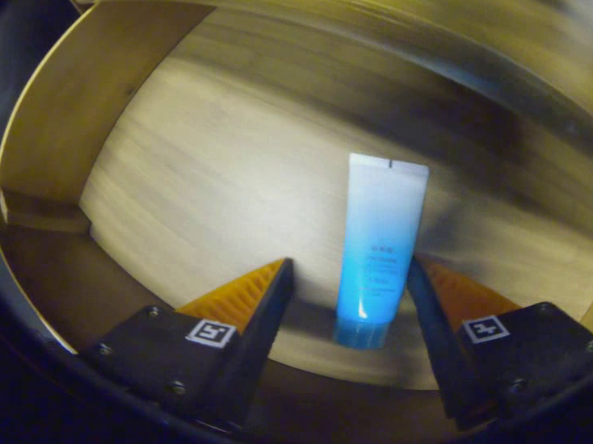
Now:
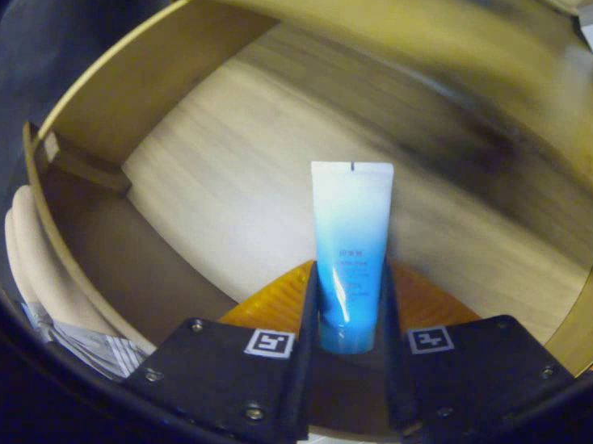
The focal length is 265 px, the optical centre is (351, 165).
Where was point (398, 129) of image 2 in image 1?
[372, 110]
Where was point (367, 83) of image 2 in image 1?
[325, 57]
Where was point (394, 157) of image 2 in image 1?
[370, 147]
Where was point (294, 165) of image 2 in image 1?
[244, 175]
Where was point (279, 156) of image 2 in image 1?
[227, 167]
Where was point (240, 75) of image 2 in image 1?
[176, 75]
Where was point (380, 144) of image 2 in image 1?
[350, 132]
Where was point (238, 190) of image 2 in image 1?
[191, 216]
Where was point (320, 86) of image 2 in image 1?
[266, 70]
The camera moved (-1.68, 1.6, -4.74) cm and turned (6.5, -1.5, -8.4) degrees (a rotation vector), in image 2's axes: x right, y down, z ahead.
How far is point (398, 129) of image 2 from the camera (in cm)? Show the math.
Match in image 1: (372, 110)
Lens distortion: too large to triangulate
Depth ≈ 21.6 cm
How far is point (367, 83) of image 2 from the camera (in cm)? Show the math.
Match in image 1: (325, 57)
Lens distortion: too large to triangulate
Depth ≈ 23.1 cm
